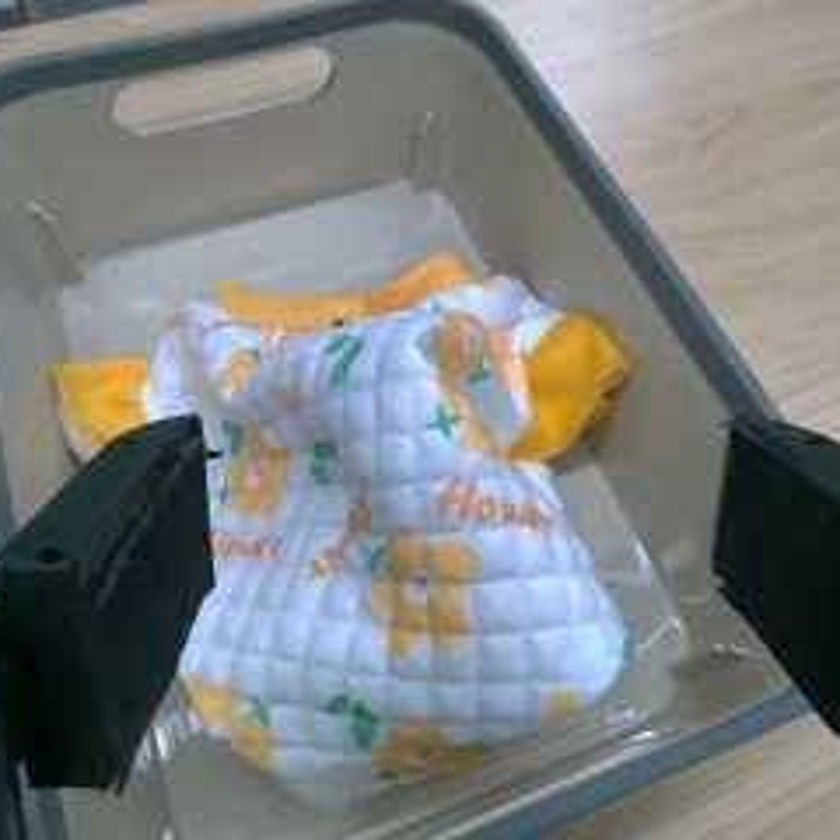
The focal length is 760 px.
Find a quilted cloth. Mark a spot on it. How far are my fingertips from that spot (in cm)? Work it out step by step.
Where the fingertips would meet: pixel (450, 470), depth ≈ 11.4 cm
Quilted cloth: pixel (407, 635), depth ≈ 17.2 cm
Forward = object depth − fingertip depth = 17.2 − 11.4 = 5.8 cm
Right of the fingertips ≈ -0.5 cm
Down from the fingertips ≈ 4.1 cm
Distance = √(forward² + right² + down²) = √(5.8² + (-0.5)² + 4.1²) = 7.1 cm
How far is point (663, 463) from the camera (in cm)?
24.0
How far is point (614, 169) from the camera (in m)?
0.364
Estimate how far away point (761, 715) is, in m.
0.164
